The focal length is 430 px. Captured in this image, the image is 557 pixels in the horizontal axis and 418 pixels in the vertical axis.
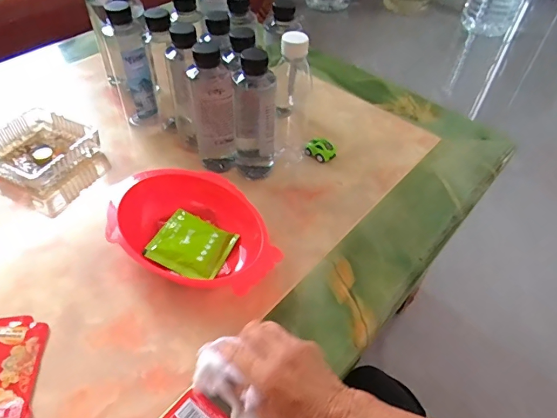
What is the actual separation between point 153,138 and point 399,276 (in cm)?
41.7

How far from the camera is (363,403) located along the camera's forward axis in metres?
0.360

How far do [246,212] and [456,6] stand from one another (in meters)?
1.803

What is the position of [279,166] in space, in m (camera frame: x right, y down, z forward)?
(0.001, -0.061, 0.613)

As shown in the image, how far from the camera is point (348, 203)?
1.897ft

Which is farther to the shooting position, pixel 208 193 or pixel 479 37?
pixel 479 37

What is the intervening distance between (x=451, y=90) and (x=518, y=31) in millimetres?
690

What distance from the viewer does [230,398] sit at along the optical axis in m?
0.384

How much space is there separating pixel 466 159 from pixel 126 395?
56.1 centimetres

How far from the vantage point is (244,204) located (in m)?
0.511

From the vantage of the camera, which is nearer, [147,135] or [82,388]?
[82,388]

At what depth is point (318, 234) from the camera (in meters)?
0.545

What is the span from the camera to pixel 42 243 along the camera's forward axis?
508 mm

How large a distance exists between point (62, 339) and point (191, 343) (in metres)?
0.130

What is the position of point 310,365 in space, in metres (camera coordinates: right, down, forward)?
(0.027, 0.136, 0.372)

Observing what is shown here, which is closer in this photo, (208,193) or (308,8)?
(208,193)

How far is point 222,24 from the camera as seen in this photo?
564mm

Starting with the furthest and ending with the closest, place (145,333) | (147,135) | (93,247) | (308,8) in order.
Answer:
(308,8) > (147,135) > (93,247) > (145,333)

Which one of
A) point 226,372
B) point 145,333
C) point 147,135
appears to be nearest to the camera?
point 226,372

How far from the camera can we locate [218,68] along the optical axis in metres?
0.522

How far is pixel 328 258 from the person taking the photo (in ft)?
1.705

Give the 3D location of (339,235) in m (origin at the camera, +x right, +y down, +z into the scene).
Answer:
(0.077, 0.033, 0.543)

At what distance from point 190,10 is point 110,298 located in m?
0.407
